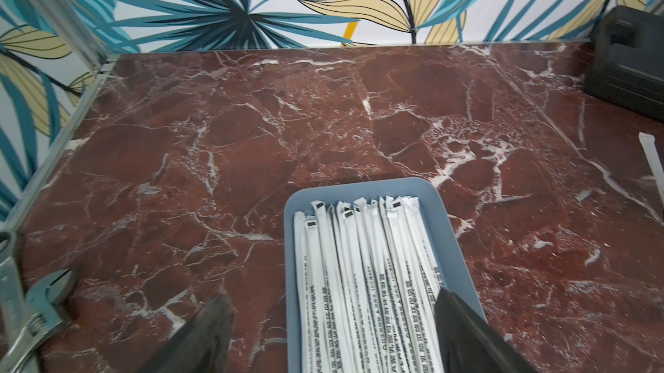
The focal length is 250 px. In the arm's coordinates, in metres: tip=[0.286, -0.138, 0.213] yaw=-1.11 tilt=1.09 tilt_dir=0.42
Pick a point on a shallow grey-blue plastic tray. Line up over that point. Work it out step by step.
Shallow grey-blue plastic tray: pixel (410, 185)
Where the gripper would land: (318, 333)
Gap right in the image ≈ 0.110 m
Gap up in the image ≈ 0.146 m
Image right, in the arm's axes = (cos(yaw), sin(yaw)) = (cos(-1.11), sin(-1.11)) = (0.445, -0.896)
Image up, in the arm's axes = (-sin(yaw), cos(yaw)) = (0.896, 0.445)
Move = gap right × image right + gap up × image up = 0.110 × (0.445, -0.896) + 0.146 × (0.896, 0.445) = (0.180, -0.034) m
Target = tip + move = (0.286, -0.138) + (0.180, -0.034) = (0.466, -0.172) m
Distance to move = √(0.180² + (-0.034)²) = 0.183 m
Lined up already (within 0.02 m)? 0.183 ≥ 0.02, so no
